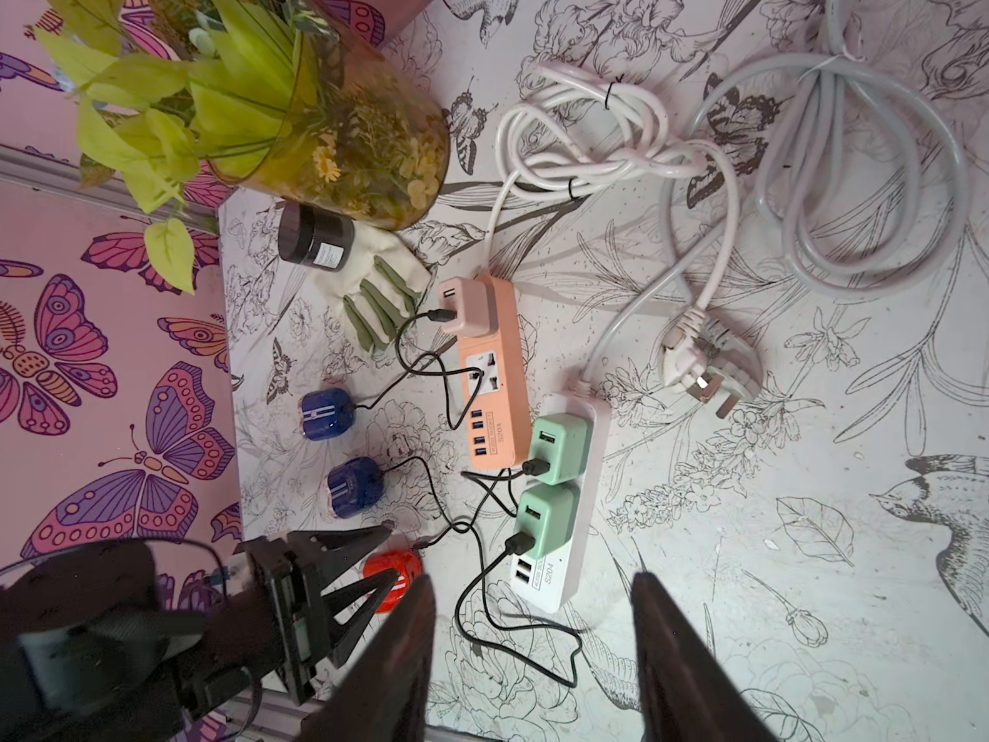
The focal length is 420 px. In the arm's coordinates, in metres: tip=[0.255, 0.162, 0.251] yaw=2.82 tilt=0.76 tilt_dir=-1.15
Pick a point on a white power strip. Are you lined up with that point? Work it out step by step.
White power strip: at (552, 584)
Going straight down, the gripper lands at: (721, 459)
Offset right in the image ≈ -0.119 m
Offset up in the image ≈ -0.096 m
Image right, in the arm's axes = (cos(yaw), sin(yaw)) = (cos(2.82), sin(2.82)) = (-0.949, 0.316)
Image up, in the arm's axes = (-sin(yaw), cos(yaw)) = (-0.316, -0.949)
Move = offset right * image right + offset up * image up = -0.119 * (-0.949, 0.316) + (-0.096) * (-0.316, -0.949) = (0.143, 0.054) m
Goal = tip + move = (0.255, 0.162) + (0.143, 0.054) = (0.398, 0.216) m
Length of the move = sqrt(0.143^2 + 0.054^2) = 0.153 m
Lined up (within 0.02 m)? 0.153 >= 0.02, so no
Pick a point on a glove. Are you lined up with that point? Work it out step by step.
Glove: at (377, 287)
Going straight down, the gripper lands at: (721, 459)
Offset right in the image ≈ -0.354 m
Offset up in the image ≈ 0.153 m
Image right, in the arm's axes = (cos(yaw), sin(yaw)) = (cos(2.82), sin(2.82)) = (-0.949, 0.316)
Image up, in the arm's axes = (-sin(yaw), cos(yaw)) = (-0.316, -0.949)
Move = offset right * image right + offset up * image up = -0.354 * (-0.949, 0.316) + 0.153 * (-0.316, -0.949) = (0.288, -0.257) m
Goal = tip + move = (0.255, 0.162) + (0.288, -0.257) = (0.543, -0.095) m
Length of the move = sqrt(0.288^2 + (-0.257)^2) = 0.386 m
Lined up (within 0.02 m)? 0.386 >= 0.02, so no
